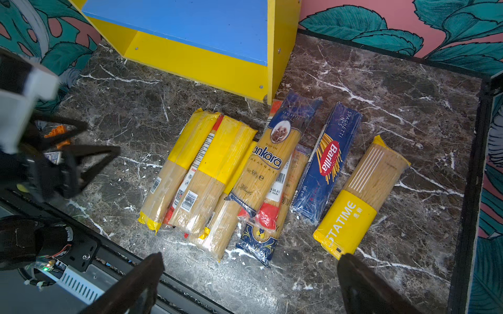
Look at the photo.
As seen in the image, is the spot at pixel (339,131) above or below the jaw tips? above
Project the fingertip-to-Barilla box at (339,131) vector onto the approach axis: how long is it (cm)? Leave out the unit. 32.8
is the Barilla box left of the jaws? no
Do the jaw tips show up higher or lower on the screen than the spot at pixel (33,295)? higher
